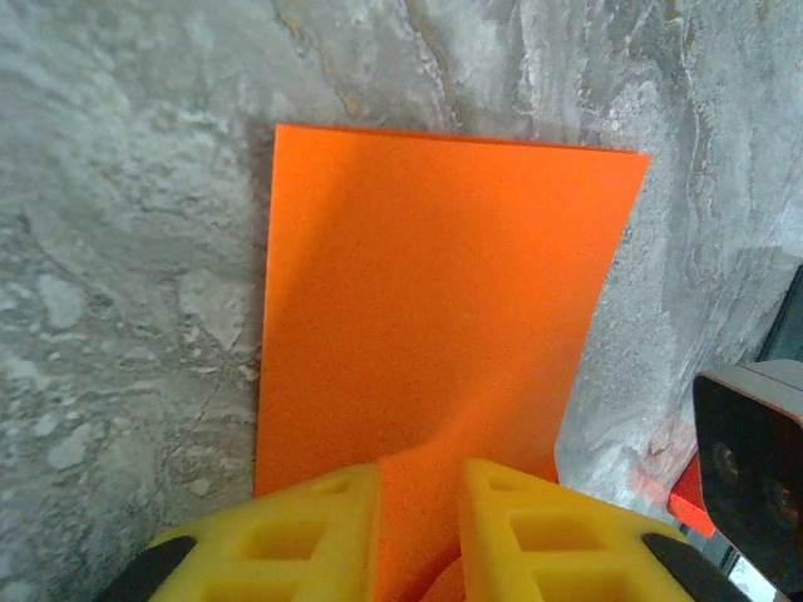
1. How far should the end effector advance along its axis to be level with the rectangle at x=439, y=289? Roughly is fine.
7 mm
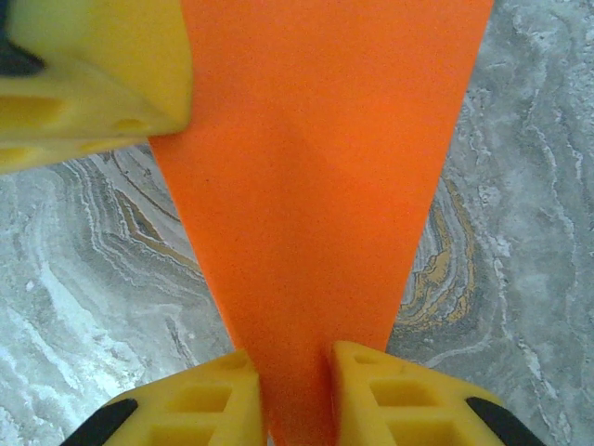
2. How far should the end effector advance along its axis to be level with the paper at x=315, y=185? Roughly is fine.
23 mm
